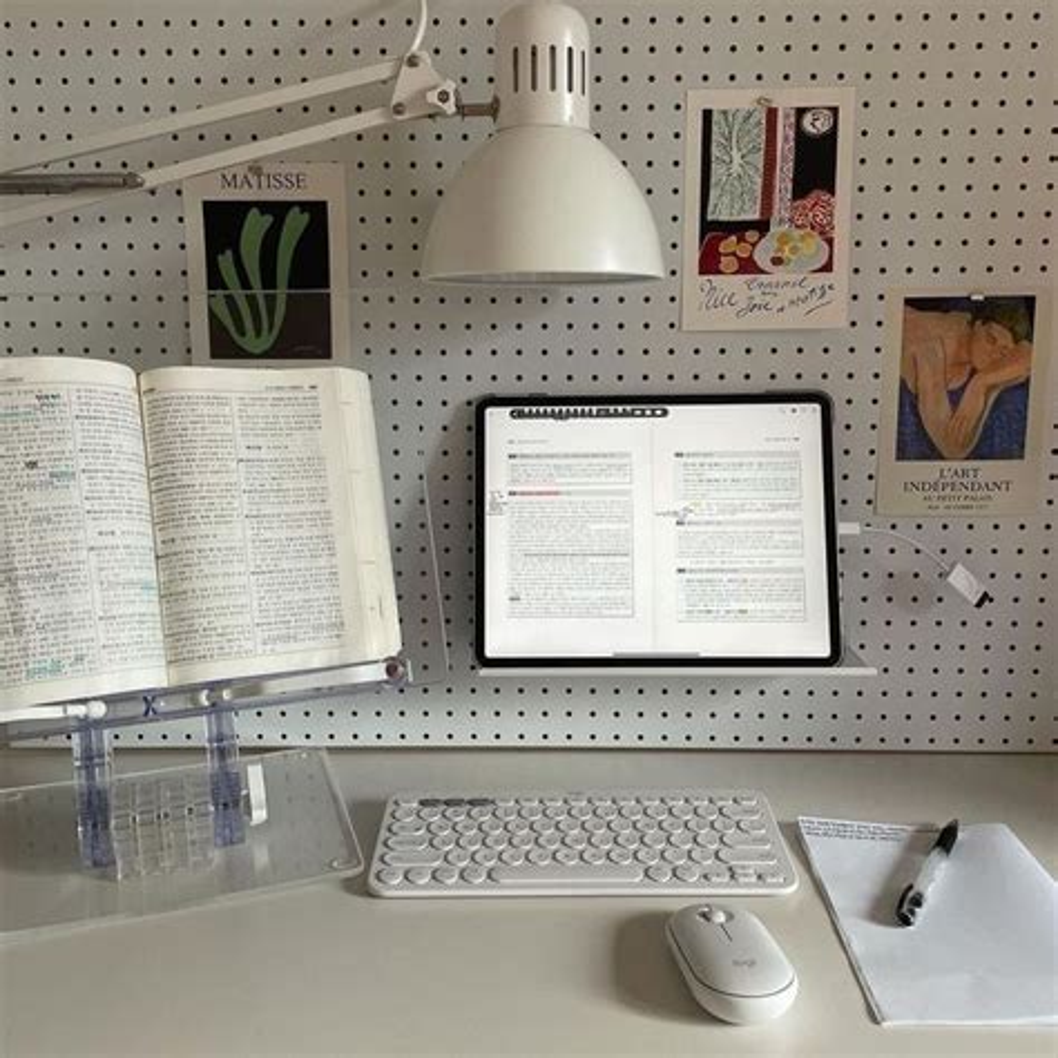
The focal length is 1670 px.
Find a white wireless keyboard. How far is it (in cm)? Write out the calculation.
Location: (583, 844)
Edge pixels: (378, 844), (784, 844)
Size in the image = 784 - 378 = 406 px
True size ≈ 28.2 cm
Distance = focal length * true size / size in the image = 1670 * 28.2 / 406 = 116.0 cm
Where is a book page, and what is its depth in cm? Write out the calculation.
Location: (255, 523)
Edge pixels: (231, 371), (280, 670)
Size in the image = sqrt((280 - 231)^2 + (670 - 371)^2) = 303 px
True size ≈ 20.8 cm
Distance = focal length * true size / size in the image = 1670 * 20.8 / 303 = 114.6 cm
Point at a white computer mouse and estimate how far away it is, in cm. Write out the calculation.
Location: (731, 963)
Edge pixels: (677, 911), (784, 1012)
Size in the image = sqrt((784 - 677)^2 + (1012 - 911)^2) = 147 px
True size ≈ 8.8 cm
Distance = focal length * true size / size in the image = 1670 * 8.8 / 147 = 100.0 cm
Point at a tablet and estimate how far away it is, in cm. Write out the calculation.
Location: (655, 532)
Edge pixels: (481, 532), (833, 532)
Size in the image = 833 - 481 = 352 px
True size ≈ 27.8 cm
Distance = focal length * true size / size in the image = 1670 * 27.8 / 352 = 131.9 cm
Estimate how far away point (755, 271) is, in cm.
130.6
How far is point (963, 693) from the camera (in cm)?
135.4
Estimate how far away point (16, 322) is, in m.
1.30
